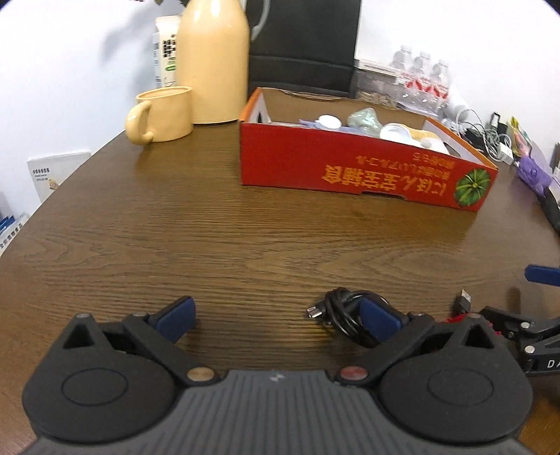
Would pixel (148, 141) be farther from the viewpoint than pixel (448, 308)? Format: JSON -> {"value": true}
Checking: how far is pixel (382, 183) from my camera right now? In inches, please. Round it. Format: JSON -> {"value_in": 11}
Which one is less deep in the scene, pixel (359, 422) or pixel (400, 93)? Format: JSON -> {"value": "pixel (359, 422)"}
What's the distance from my viewpoint to pixel (366, 180)? In inches, please. Round it. Format: JSON -> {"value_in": 10}
Give me the range from the camera to pixel (459, 211). In inches, please. Round it. Format: JSON -> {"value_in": 11}
